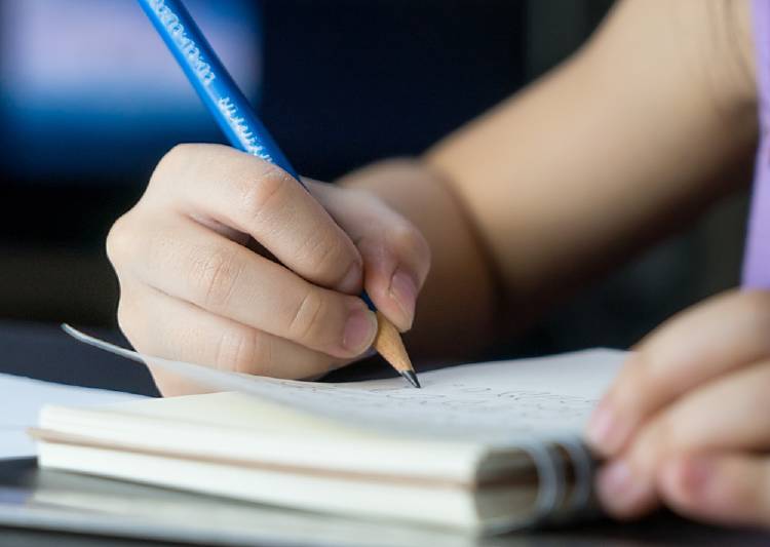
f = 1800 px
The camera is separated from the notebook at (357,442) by 32.2 centimetres.
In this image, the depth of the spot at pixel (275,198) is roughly 41.7 centimetres.
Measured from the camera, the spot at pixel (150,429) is 34.7 centimetres away.
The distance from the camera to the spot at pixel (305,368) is 43.2 centimetres.
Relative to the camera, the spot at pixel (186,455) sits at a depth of 34.2 centimetres.
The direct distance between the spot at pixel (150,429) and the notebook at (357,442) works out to 4.7 centimetres.
